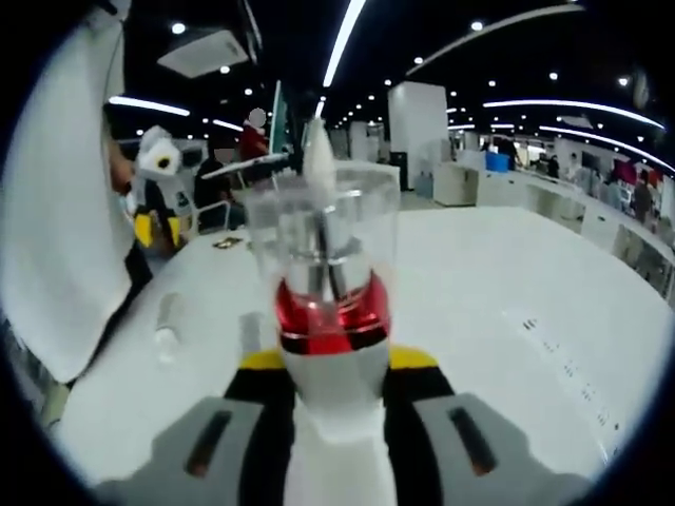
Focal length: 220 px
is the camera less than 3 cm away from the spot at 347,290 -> No.
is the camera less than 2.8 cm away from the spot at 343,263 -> No.
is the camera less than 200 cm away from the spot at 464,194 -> No.
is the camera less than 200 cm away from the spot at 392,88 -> No.
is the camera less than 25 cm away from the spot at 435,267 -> No.
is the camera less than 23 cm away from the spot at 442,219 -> No.
